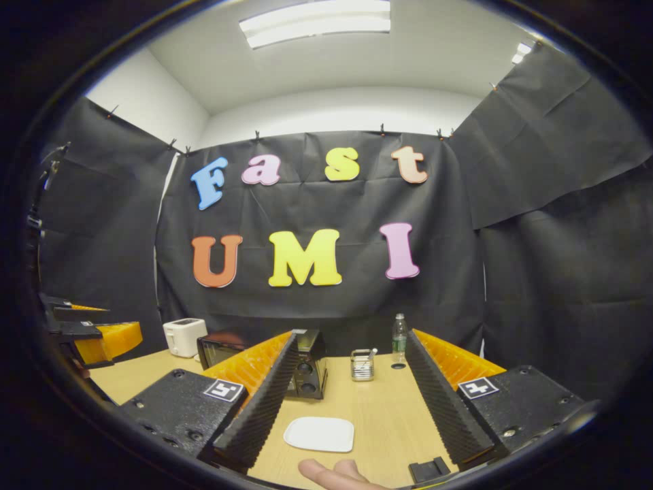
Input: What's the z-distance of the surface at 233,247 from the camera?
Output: About 1.070m.
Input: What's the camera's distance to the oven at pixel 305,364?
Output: About 0.460m.
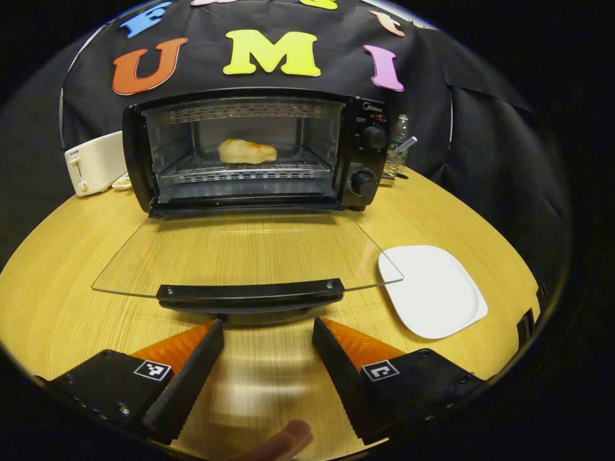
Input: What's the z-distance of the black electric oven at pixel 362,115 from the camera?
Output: About 0.209m.
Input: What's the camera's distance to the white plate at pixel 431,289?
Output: About 0.183m.
